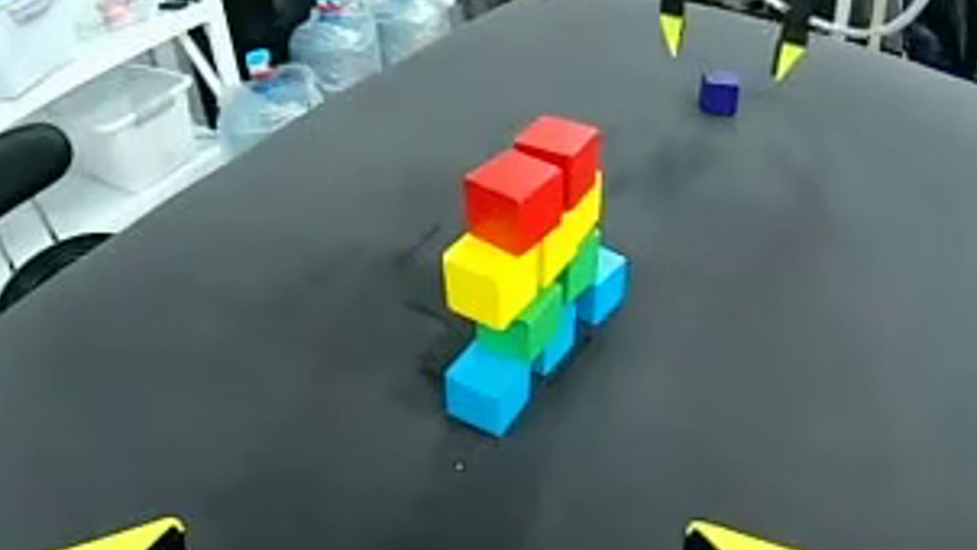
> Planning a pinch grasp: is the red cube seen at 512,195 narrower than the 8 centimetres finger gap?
yes
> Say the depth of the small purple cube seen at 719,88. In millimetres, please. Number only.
537
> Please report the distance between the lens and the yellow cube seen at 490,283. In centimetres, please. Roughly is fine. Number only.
28
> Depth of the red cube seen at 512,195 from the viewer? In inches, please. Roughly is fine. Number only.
11
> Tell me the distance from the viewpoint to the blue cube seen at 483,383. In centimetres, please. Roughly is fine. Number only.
31
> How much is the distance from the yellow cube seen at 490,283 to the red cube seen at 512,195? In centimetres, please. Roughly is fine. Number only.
4
